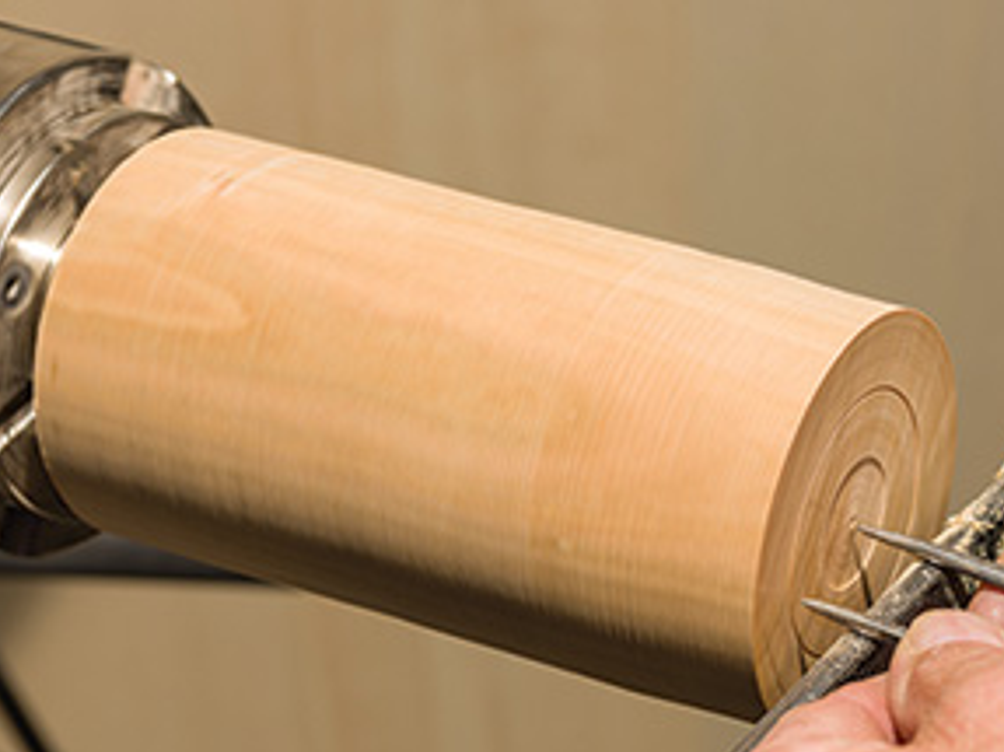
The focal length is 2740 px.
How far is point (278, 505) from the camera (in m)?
0.52
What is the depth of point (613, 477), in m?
0.50
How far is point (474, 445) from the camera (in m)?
0.50
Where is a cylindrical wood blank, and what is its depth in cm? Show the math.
Location: (484, 417)
Edge pixels: (50, 313), (939, 515)
Size in the image = √((939 − 50)² + (515 − 313)²) = 912 px
Actual size ≈ 17.0 cm
Depth = focal length × actual size ÷ size in the image = 2740 × 17.0 ÷ 912 = 51.1 cm
